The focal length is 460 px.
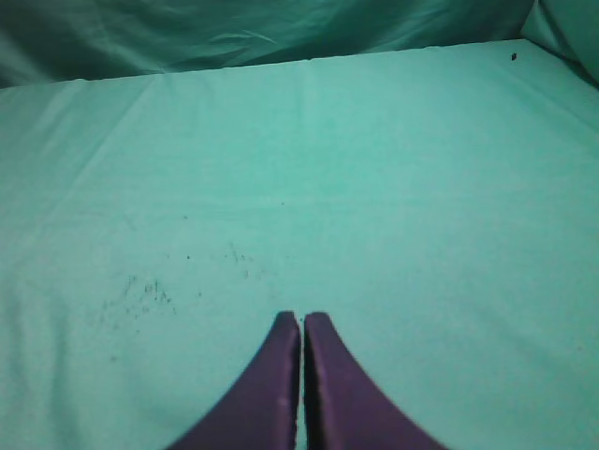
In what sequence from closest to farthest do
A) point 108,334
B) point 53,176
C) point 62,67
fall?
1. point 108,334
2. point 53,176
3. point 62,67

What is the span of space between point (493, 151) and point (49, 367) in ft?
1.211

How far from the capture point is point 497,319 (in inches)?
10.46

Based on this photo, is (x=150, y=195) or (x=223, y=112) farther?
(x=223, y=112)

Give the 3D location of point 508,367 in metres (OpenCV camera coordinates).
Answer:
(0.108, 0.083, 0.242)

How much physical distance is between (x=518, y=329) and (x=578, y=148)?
20.3 centimetres

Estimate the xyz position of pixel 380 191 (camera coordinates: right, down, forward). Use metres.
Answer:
(0.064, -0.013, 0.376)

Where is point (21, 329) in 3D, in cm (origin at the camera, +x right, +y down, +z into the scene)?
(-18.8, 8.2, 31.2)

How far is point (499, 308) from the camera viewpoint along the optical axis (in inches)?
10.68

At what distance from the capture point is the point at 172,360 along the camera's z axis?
0.275 meters

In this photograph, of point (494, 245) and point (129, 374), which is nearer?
point (129, 374)

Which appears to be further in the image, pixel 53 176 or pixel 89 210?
pixel 53 176

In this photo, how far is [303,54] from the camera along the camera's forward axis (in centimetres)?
67.0

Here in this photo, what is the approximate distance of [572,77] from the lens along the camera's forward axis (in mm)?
483

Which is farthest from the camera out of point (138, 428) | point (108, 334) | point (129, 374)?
point (108, 334)

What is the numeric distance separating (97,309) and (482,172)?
308 millimetres

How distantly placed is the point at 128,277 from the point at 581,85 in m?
0.462

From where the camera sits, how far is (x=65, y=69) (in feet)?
2.360

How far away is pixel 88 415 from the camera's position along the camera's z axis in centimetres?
25.3

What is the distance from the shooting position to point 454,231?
0.327 metres

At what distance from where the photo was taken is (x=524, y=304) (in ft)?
0.889

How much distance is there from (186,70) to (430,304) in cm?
55.9

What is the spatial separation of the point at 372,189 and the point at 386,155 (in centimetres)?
5.3
